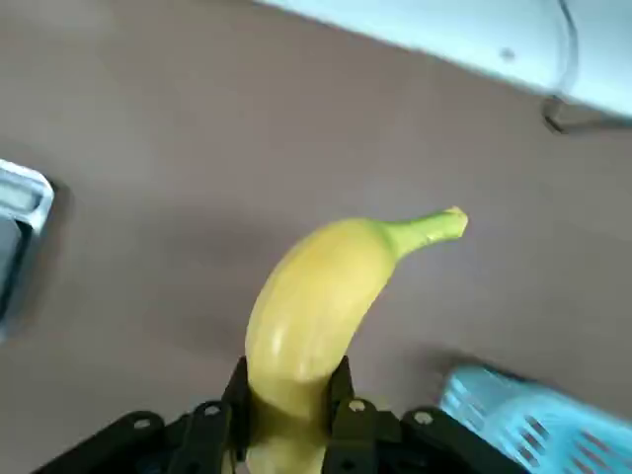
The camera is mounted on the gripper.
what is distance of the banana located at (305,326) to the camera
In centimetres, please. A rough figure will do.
I'd estimate 13 cm.
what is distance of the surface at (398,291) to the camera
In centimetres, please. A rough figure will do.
I'd estimate 48 cm.
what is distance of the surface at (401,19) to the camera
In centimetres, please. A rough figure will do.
I'd estimate 47 cm.
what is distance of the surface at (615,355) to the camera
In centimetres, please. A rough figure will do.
I'd estimate 48 cm.
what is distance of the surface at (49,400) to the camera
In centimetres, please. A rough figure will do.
I'd estimate 48 cm.
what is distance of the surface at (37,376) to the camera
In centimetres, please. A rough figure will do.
I'd estimate 47 cm.
